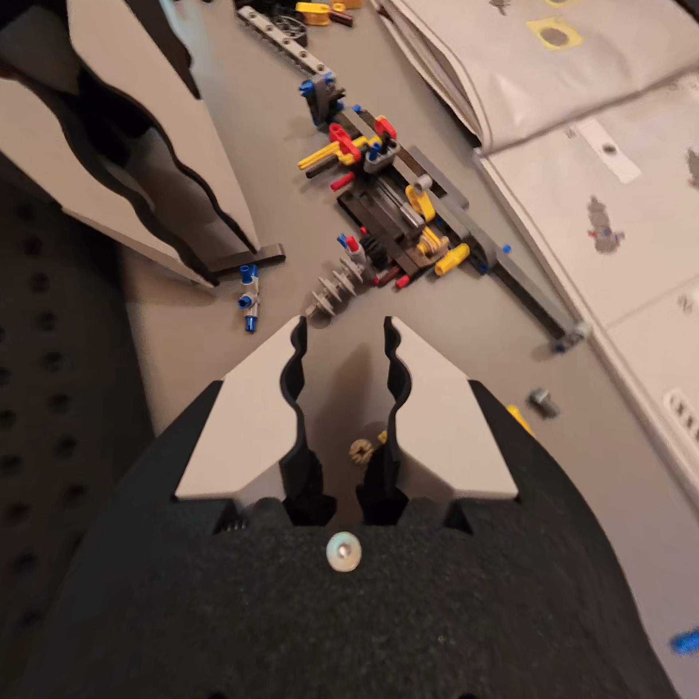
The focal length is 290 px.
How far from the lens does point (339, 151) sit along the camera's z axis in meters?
0.18

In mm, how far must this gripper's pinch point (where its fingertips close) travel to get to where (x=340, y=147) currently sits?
103

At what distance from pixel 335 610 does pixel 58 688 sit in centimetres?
3.8

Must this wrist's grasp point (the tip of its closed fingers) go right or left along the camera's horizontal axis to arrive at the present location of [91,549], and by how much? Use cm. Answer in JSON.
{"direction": "left", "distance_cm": 4.6}

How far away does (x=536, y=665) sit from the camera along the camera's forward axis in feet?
0.13

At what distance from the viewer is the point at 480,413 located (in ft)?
0.27

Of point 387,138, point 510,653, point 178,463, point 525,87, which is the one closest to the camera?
point 510,653

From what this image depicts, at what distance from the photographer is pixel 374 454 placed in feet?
0.53

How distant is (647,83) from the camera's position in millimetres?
205

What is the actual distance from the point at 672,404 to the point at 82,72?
1.111ft

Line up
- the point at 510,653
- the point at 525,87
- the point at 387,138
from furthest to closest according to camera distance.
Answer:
the point at 525,87 > the point at 387,138 > the point at 510,653

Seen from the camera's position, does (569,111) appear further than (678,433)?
Yes

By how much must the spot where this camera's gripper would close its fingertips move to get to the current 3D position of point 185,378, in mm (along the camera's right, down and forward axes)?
(-90, 31, 11)

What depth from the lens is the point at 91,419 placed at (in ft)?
0.46

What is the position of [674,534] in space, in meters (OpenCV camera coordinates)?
(0.177, 0.101, 0.160)

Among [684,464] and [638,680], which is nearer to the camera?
[638,680]

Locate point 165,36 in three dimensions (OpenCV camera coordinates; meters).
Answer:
(-0.069, -0.118, 0.111)

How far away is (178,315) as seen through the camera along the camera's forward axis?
0.17 meters

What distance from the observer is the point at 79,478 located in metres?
0.13

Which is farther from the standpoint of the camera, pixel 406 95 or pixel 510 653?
pixel 406 95

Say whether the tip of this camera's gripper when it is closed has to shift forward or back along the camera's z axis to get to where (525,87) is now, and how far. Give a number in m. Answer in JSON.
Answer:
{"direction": "forward", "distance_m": 0.041}

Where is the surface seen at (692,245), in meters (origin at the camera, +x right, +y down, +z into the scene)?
(0.222, -0.067, 0.190)

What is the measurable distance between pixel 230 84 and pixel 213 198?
0.418 feet

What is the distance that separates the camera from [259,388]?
9.0 cm

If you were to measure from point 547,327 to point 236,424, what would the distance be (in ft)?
0.60

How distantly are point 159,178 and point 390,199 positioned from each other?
0.482ft

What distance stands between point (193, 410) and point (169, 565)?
0.04 m
